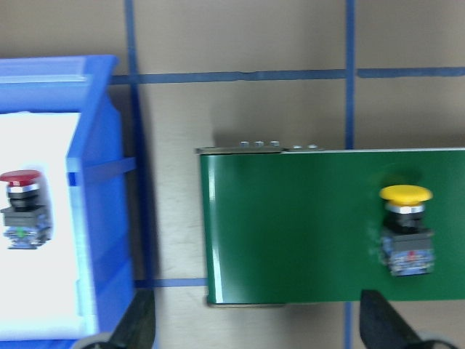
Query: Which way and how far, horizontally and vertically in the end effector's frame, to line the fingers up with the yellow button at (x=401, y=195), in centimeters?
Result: It's 14.1 centimeters to the right and 2.2 centimeters up.
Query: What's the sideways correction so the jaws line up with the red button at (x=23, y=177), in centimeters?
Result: Close to 22.1 centimeters to the left.
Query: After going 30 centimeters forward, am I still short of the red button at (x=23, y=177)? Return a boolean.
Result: False
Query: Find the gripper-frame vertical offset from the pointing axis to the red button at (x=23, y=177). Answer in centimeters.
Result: In the end effector's frame, the vertical correction needed to align with the red button at (x=23, y=177) is 3.6 centimeters up.
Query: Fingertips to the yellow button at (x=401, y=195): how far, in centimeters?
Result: The yellow button at (x=401, y=195) is 21.1 centimeters away.
